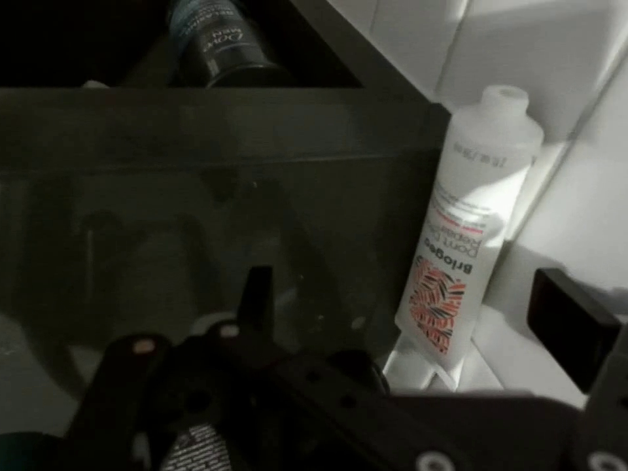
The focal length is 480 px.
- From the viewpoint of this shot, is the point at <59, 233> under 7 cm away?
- no
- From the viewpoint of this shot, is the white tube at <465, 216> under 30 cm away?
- yes
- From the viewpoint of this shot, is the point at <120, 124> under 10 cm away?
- no
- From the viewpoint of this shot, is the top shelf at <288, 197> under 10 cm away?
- no
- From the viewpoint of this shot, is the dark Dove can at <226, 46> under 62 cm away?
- yes
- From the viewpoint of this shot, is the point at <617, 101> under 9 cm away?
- no
